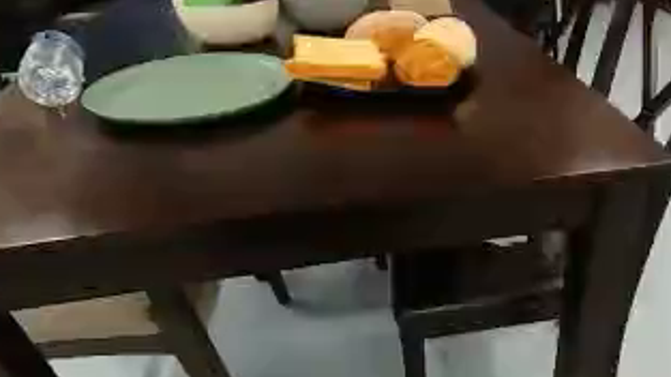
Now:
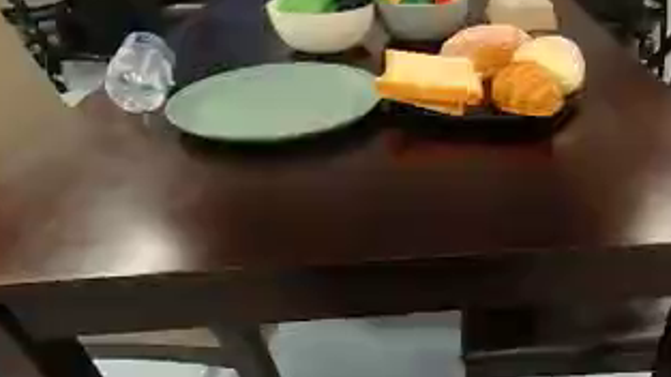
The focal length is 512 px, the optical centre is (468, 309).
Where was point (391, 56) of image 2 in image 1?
[299, 41]
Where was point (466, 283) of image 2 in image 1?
[383, 226]
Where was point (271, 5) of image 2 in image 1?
[176, 0]
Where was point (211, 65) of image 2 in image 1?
[121, 61]
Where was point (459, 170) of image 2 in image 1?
[371, 135]
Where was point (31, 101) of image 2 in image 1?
out of view
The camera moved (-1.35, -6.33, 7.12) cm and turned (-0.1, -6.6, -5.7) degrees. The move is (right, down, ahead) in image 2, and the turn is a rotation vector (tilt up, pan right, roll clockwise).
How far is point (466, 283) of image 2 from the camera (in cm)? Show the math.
In image 1: (383, 226)
Lens distortion: small
Without the rotation = (383, 226) rotated by (0.1, 6.6, 5.7) degrees = (451, 221)
Parallax in y = 221 − 283 = -62 px
Pixels from centre = 221 − 309 = -88 px
Depth = (focal length × move down − pixels from centre × move ahead) ÷ parallax = (512 × (-6.33) − (-88) × 7.12) ÷ (-62) = (-3240.96 − (-626.56)) ÷ (-62) = -2614.4 ÷ (-62) = 42.2 cm
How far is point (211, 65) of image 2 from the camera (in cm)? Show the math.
In image 1: (121, 61)
Lens distortion: small
Without the rotation = (121, 61) rotated by (0.1, 6.6, 5.7) degrees = (225, 47)
Parallax in y = 47 − 65 = -18 px
Pixels from centre = 47 − 309 = -262 px
Depth = (focal length × move down − pixels from centre × move ahead) ÷ parallax = (512 × (-6.33) − (-262) × 7.12) ÷ (-18) = (-3240.96 − (-1865.44)) ÷ (-18) = -1375.52 ÷ (-18) = 76.4 cm
